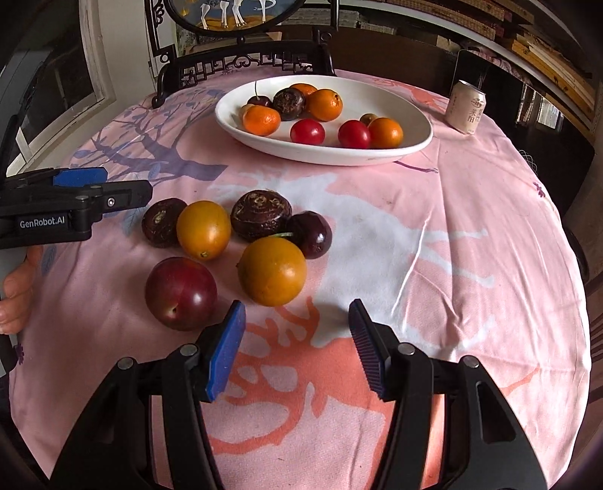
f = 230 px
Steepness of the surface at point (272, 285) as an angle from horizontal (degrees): 46
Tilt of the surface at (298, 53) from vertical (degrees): 7
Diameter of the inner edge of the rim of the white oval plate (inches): 9
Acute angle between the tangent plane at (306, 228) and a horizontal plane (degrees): 10
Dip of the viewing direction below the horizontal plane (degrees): 55
